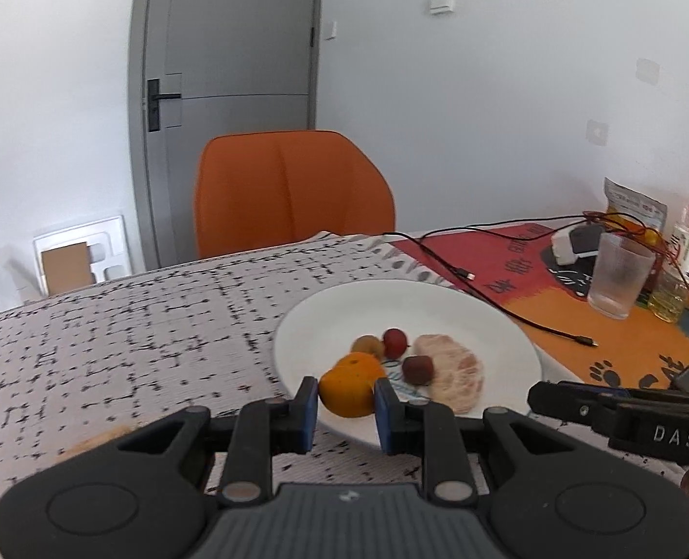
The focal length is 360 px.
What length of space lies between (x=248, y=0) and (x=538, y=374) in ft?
5.85

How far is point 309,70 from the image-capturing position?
155.0 cm

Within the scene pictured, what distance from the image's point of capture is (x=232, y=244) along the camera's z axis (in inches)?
25.76

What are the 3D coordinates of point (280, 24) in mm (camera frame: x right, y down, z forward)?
(-302, -1206, 1370)

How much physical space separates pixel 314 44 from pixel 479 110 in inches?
41.46

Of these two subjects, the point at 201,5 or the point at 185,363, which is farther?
the point at 201,5

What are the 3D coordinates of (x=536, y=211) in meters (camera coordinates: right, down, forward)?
(0.477, -0.175, 0.803)

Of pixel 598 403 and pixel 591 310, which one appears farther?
pixel 591 310

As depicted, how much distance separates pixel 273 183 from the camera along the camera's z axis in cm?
75.2

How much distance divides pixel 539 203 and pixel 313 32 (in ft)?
4.51

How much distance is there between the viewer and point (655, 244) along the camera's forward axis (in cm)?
44.9

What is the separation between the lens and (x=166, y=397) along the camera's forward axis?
0.24 metres

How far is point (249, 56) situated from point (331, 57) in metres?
0.37

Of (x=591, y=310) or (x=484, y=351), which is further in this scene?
(x=591, y=310)

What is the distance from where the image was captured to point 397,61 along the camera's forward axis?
3.600ft

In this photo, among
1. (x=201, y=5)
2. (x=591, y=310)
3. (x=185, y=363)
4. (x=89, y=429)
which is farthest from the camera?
(x=201, y=5)

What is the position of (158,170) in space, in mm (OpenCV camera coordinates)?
(-809, -488, 1384)

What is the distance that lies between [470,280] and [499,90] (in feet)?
2.14

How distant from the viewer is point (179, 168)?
1432mm

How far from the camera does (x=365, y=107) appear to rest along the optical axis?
52.00 inches

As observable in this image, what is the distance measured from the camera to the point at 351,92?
1.38 m

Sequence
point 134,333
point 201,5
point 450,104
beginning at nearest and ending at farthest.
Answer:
point 134,333 → point 450,104 → point 201,5

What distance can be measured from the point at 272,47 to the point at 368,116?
2.034 feet
